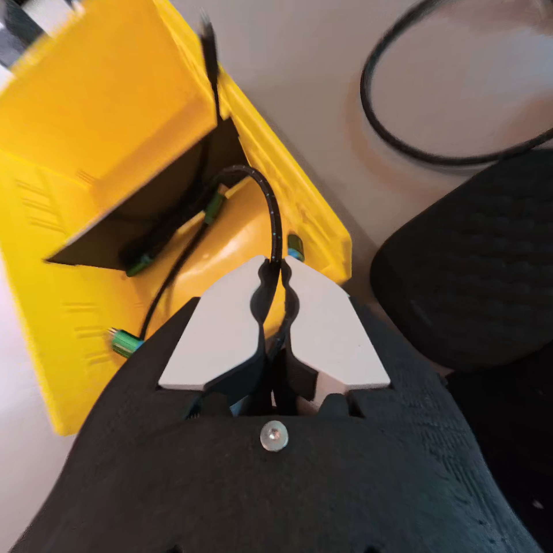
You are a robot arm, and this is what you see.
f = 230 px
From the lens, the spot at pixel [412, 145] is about 0.22 m away.
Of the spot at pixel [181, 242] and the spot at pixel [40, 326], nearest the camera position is the spot at pixel [40, 326].
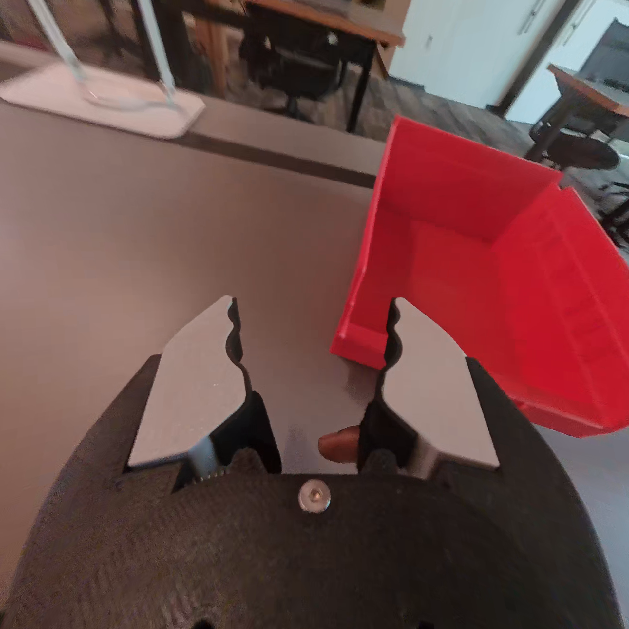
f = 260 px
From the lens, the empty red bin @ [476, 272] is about 0.33 m away.
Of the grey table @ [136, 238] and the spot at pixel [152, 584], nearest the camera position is the spot at pixel [152, 584].
